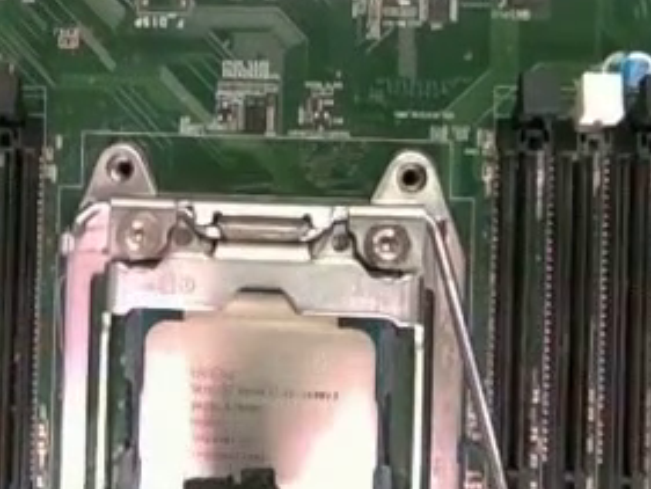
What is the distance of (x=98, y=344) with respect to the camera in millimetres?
175

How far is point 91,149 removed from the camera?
17.6 centimetres

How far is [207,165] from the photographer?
0.581 ft

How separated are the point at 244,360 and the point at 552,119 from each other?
0.07m

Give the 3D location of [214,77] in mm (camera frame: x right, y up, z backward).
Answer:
(-22, 32, -176)

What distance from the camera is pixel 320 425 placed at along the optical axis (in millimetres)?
174

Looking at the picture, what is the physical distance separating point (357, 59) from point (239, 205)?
0.119 ft

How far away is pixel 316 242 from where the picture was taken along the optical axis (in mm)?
174

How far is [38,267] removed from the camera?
0.18m

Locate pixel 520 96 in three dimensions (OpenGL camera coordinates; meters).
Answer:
(0.033, 0.026, -0.163)

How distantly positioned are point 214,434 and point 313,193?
49 millimetres

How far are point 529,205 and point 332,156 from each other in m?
0.04

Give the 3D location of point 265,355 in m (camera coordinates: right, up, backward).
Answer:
(-0.011, -0.020, -0.173)

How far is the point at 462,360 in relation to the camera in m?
0.18

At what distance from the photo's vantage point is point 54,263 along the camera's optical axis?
17.6cm

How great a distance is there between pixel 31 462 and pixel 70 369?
2.0cm

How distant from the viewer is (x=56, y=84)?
174 millimetres

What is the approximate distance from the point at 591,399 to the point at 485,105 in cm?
5.7
